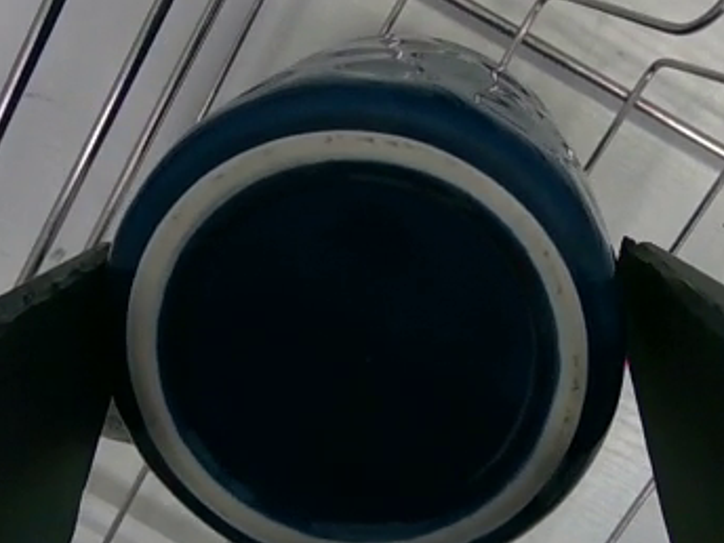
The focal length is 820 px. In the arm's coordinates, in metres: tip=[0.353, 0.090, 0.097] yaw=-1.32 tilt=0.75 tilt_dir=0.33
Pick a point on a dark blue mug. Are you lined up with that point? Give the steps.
Dark blue mug: pixel (365, 264)
Spot straight below the gripper: (367, 302)
Error right in the picture ~ 0.003 m
Error up in the picture ~ 0.013 m
Picture right, in the arm's axes = (cos(yaw), sin(yaw)) = (cos(-1.32), sin(-1.32)) = (0.248, -0.969)
Picture up, in the arm's axes = (-sin(yaw), cos(yaw)) = (0.969, 0.248)
Move = error right * picture right + error up * picture up = 0.003 * (0.248, -0.969) + 0.013 * (0.969, 0.248) = (0.013, 0.000) m
Goal = tip + move = (0.353, 0.090) + (0.013, 0.000) = (0.366, 0.090) m
Distance to move = sqrt(0.013**2 + 0.000**2) = 0.013 m
Lined up (within 0.02 m)? 0.013 < 0.02, so yes
